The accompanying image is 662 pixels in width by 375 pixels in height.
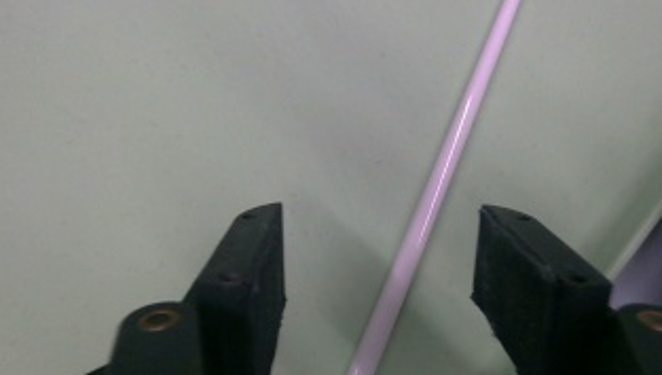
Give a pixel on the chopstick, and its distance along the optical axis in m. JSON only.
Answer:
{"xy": [430, 223], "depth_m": 0.130}

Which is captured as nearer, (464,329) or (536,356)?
(536,356)

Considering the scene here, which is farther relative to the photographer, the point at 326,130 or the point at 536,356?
the point at 326,130

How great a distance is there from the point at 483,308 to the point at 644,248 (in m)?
0.067

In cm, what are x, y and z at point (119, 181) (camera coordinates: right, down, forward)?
(-6.3, -0.2, 13.8)

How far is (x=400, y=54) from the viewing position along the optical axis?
0.475 feet

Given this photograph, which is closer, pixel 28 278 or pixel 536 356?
pixel 536 356

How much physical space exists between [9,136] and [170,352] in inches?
4.69

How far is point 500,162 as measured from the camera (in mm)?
134

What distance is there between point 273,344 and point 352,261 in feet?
0.156

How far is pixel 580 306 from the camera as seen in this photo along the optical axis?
6.8cm

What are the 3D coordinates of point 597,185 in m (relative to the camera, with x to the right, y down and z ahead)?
(0.077, -0.001, 0.131)

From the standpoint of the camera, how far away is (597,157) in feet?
0.436

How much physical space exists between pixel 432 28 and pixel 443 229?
0.064m

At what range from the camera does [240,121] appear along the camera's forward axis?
0.463 ft

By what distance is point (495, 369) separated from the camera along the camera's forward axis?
0.119 m

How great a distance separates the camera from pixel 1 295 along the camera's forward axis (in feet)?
0.430

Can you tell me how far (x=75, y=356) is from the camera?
0.125 metres
